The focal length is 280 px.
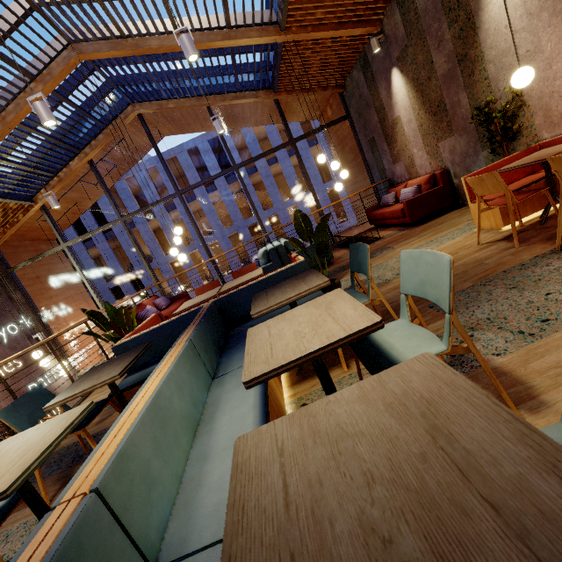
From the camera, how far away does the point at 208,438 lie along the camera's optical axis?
145 cm

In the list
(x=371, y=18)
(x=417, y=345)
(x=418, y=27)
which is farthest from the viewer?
(x=371, y=18)

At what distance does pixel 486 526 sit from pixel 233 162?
31.5 feet

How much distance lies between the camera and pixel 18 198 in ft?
26.0

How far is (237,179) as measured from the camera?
2545 cm

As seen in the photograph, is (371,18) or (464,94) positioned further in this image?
(371,18)

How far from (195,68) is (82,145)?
156 inches

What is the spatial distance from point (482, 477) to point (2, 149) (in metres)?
9.88

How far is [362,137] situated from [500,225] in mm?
6357

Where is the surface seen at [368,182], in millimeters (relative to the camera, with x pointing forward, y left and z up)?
(9781, -3041, 3439)

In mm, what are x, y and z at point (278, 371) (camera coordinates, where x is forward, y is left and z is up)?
(1156, 9, -370)

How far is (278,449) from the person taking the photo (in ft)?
2.40

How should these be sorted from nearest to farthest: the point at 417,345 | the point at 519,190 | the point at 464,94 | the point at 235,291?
the point at 417,345
the point at 235,291
the point at 519,190
the point at 464,94

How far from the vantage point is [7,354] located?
25.8 feet

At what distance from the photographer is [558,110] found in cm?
363

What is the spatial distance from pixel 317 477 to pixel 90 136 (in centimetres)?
1047

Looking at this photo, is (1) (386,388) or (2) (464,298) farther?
(2) (464,298)

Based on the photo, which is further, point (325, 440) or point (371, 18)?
point (371, 18)

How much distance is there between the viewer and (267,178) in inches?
996

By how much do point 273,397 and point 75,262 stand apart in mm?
9862

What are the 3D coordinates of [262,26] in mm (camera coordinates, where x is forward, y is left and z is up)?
(5773, 388, 5223)

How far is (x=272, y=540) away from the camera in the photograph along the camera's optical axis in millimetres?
527

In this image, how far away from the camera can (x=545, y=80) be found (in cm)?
362
